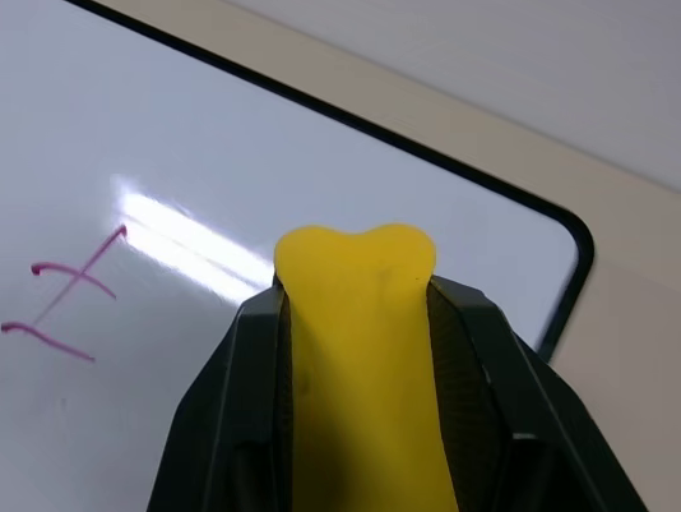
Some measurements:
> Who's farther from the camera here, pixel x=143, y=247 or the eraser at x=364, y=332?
Pixel x=143, y=247, it's more distant.
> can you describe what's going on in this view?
a dark gripper is holding a smooth yellow piece with a two-lobed end in front of a glossy white board with a black rim. there are a few pinkish-purple marker strokes on the left side of the board and a bright light reflection near the middle. a plain beige surface shows past the board's edge.
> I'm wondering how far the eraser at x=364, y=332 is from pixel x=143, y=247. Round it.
That's roughly 10 cm.
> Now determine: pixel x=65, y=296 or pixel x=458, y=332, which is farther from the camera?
I think pixel x=65, y=296.
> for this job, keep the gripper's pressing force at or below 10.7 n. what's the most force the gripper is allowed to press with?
10.7 n
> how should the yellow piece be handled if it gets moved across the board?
keep a steady grip on its sides and press it lightly and evenly so it doesn't slip or scratch the surface.
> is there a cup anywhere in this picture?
no, there's no cup in view.
